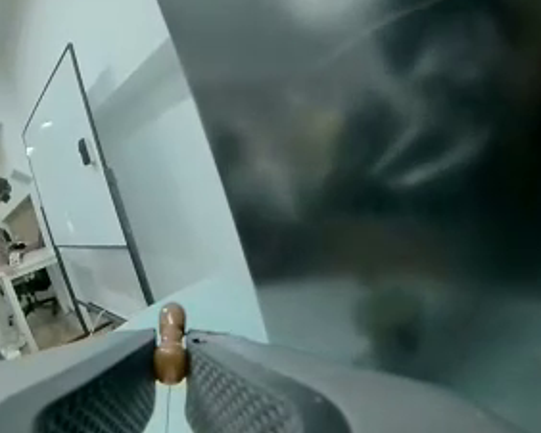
Compute the depth of the surface at (419,167) in camera coordinates. Answer: It's 5.3 in away.
how about the surface at (300,215), is it farther than 5 in from the camera
Reply YES or NO. Answer: YES
Is the surface at (29,112) nearer the camera than the surface at (382,144), or is it the reverse? Answer: The closer one is the surface at (382,144).
The surface at (382,144) is how far from the surface at (29,112)? Answer: 103.8 in
What's the camera's distance to the surface at (93,58)? Answer: Approximately 40.1 in.
